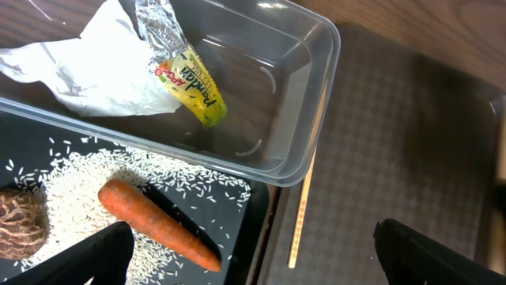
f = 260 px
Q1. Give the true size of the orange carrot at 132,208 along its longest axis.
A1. 12.9 cm

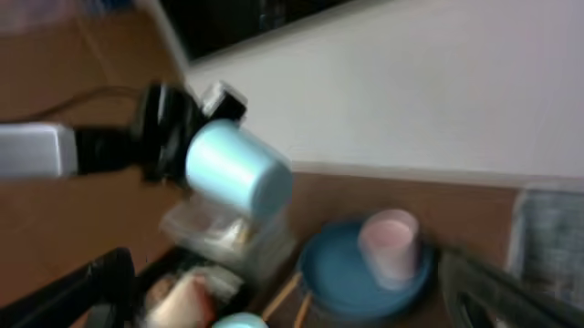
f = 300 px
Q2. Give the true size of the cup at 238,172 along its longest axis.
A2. 11.3 cm

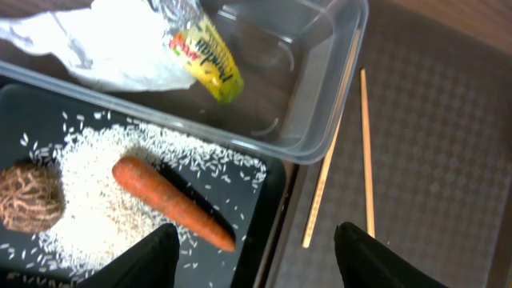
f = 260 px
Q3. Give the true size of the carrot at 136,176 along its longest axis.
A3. 13.2 cm

